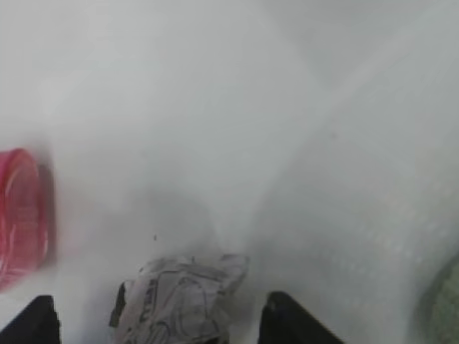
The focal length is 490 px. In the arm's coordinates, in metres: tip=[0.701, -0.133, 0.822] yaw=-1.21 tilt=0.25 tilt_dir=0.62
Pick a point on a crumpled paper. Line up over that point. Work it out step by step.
Crumpled paper: pixel (180, 334)
Going straight down, the gripper lands at: (158, 299)
Error right in the image ≈ 0.006 m
Error up in the image ≈ -0.007 m
Image right, in the arm's axes = (cos(yaw), sin(yaw)) = (cos(-1.21), sin(-1.21)) = (0.353, -0.936)
Image up, in the arm's axes = (-sin(yaw), cos(yaw)) = (0.936, 0.353)
Move = error right · image right + error up · image up = 0.006 · (0.353, -0.936) + (-0.007) · (0.936, 0.353) = (-0.004, -0.008) m
New position = tip + move = (0.701, -0.133) + (-0.004, -0.008) = (0.697, -0.141) m
Length of the move = √((-0.004)² + (-0.008)²) = 0.009 m
Lined up already (within 0.02 m)? 0.009 < 0.02, so yes
